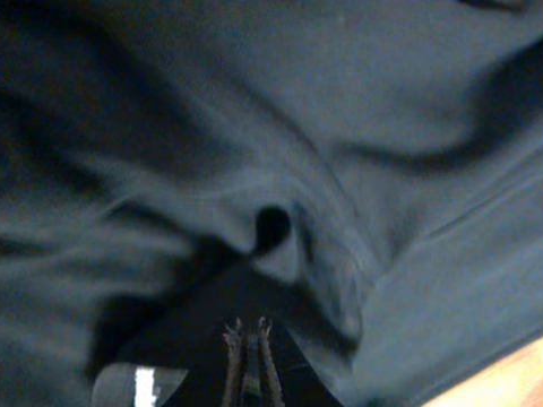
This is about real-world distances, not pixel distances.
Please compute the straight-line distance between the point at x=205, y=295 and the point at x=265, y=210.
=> 4.5 centimetres
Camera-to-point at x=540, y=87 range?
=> 19.6 centimetres
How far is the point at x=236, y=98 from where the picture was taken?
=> 14.4 centimetres
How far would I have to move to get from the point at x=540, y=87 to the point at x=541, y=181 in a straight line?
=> 6.4 centimetres
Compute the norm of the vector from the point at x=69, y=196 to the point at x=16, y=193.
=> 1.8 centimetres
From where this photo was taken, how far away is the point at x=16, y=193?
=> 12.0 centimetres
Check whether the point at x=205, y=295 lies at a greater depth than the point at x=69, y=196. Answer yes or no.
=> Yes
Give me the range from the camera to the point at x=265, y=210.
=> 16.1 centimetres
